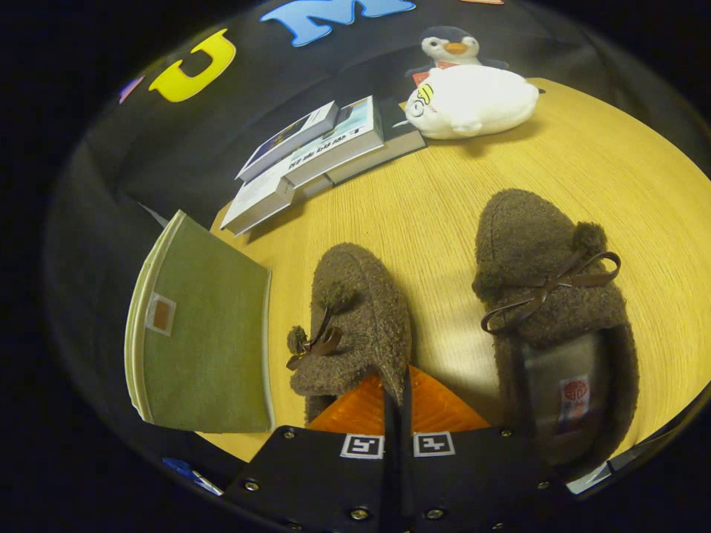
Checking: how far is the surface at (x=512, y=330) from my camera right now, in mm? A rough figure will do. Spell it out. one hundred four millimetres
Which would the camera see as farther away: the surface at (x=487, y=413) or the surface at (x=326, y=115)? the surface at (x=326, y=115)
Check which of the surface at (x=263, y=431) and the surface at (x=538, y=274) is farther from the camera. the surface at (x=263, y=431)
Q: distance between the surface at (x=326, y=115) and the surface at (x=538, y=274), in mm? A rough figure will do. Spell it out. four hundred forty-six millimetres
